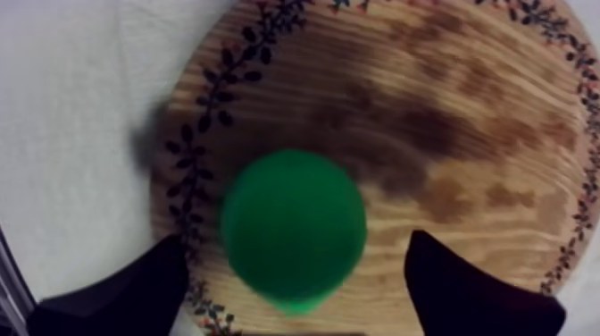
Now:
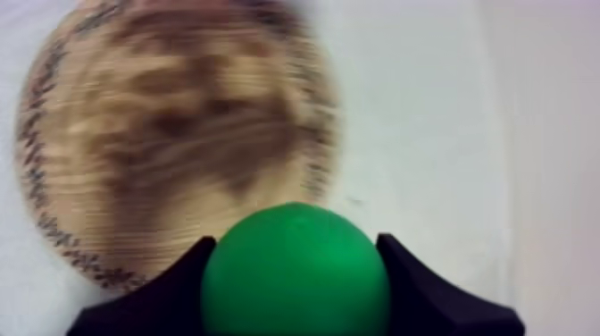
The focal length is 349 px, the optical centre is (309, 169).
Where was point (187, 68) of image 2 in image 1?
[495, 133]
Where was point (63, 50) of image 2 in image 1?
[306, 14]
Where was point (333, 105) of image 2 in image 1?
[595, 228]
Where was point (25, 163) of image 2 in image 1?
[169, 192]
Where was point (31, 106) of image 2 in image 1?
[206, 98]
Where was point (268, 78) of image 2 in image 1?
[564, 180]
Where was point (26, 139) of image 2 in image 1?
[180, 154]
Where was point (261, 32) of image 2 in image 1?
[585, 120]
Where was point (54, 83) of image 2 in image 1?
[267, 71]
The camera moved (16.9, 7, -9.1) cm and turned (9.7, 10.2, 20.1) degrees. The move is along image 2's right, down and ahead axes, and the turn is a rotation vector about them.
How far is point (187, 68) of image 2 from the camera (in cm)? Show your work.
Match in image 1: (495, 133)
Lens distortion: too large to triangulate
Depth by eye ~ 28.1 cm
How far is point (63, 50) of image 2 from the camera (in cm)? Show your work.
Match in image 1: (306, 14)
Lens distortion: too large to triangulate
Depth by eye ~ 23.4 cm
